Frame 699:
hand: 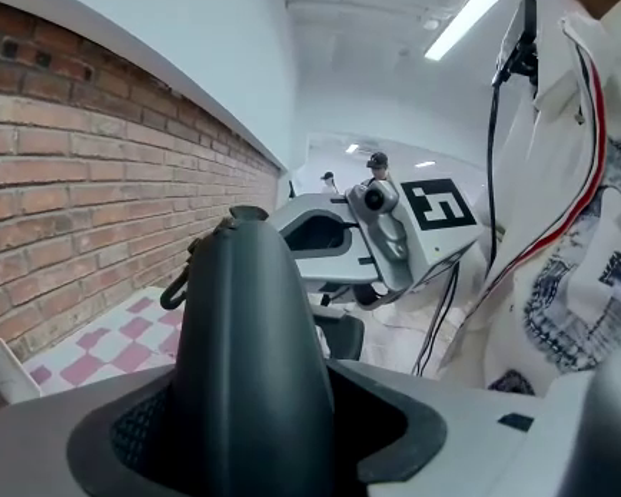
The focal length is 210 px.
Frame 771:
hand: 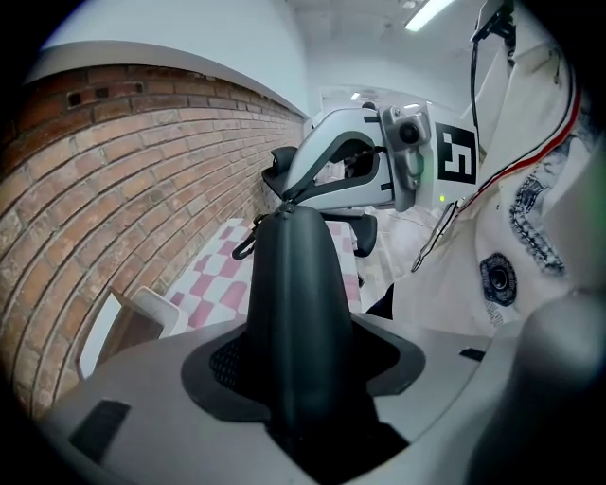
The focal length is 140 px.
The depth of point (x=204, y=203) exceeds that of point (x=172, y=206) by 148 mm.
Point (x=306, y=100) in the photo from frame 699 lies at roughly 2832 mm from the camera.
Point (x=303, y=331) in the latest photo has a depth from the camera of 69 mm.
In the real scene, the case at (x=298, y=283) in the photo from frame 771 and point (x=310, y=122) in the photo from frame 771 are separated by 3209 mm, point to point.
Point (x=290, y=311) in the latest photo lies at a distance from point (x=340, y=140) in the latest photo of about 130 mm.
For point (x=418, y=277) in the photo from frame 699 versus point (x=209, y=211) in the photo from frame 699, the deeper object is point (x=209, y=211) in the photo from frame 699.
